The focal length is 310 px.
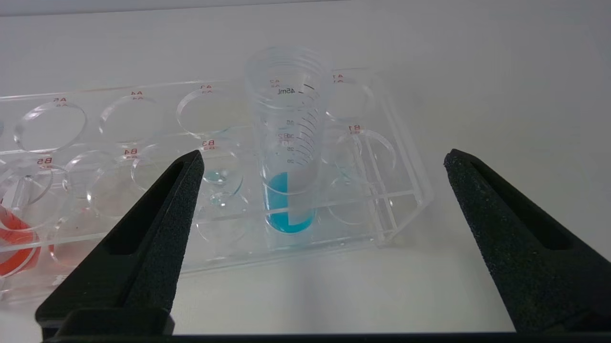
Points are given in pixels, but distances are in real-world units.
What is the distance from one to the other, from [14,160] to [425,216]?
0.30m

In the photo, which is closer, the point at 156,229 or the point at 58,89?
the point at 156,229

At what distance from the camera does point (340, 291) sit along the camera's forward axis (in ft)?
0.65

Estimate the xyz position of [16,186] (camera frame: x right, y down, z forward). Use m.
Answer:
(-0.198, 0.012, 0.211)

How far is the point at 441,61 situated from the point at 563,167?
143mm

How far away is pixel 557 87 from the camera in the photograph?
0.30 metres

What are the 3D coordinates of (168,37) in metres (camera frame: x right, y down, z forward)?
(-0.128, -0.126, 0.293)

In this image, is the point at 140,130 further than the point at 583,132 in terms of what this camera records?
No

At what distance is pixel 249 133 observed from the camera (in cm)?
24.5

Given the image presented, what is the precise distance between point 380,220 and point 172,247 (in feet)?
0.54

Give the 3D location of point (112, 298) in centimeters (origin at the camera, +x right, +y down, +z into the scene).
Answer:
(-3.8, 2.6, 6.1)

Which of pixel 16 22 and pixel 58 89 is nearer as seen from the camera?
pixel 58 89

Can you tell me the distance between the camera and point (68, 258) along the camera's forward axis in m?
0.19

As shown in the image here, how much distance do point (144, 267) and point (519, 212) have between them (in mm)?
100

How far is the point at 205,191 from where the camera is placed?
0.22 metres

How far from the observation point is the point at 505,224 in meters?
0.08

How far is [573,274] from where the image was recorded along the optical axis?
0.07 metres

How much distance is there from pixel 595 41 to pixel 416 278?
364 millimetres

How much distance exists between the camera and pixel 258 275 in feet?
0.65

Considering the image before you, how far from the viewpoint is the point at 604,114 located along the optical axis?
29.2 centimetres

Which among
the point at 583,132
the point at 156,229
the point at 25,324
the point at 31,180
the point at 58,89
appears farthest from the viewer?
the point at 583,132

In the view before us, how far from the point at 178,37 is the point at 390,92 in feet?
0.68

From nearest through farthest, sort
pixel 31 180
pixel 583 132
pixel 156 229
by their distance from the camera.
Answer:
pixel 156 229 < pixel 31 180 < pixel 583 132
